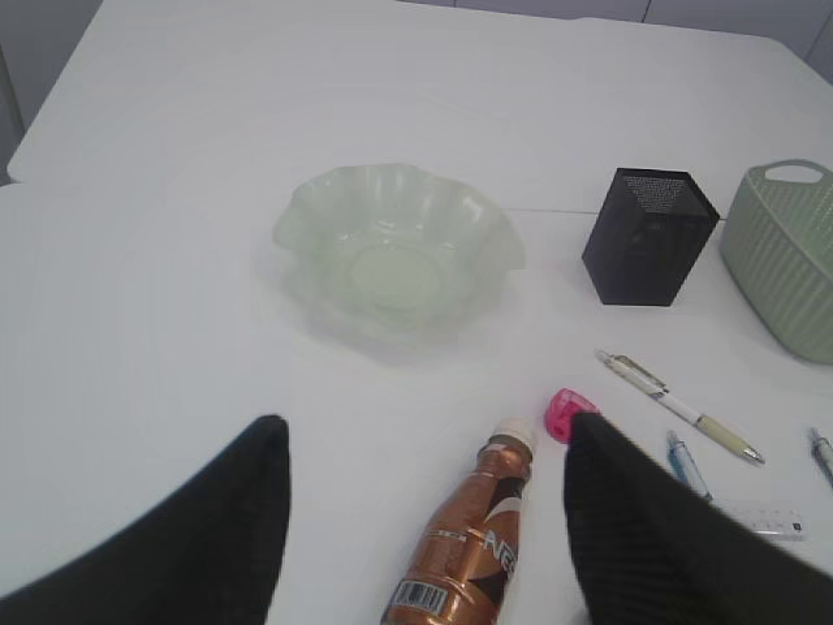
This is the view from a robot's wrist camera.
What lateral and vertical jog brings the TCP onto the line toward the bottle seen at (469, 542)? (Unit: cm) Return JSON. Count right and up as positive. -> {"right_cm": 2.6, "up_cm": -18.7}
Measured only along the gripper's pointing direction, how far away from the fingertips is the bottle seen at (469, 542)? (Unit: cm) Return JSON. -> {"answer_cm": 18.5}
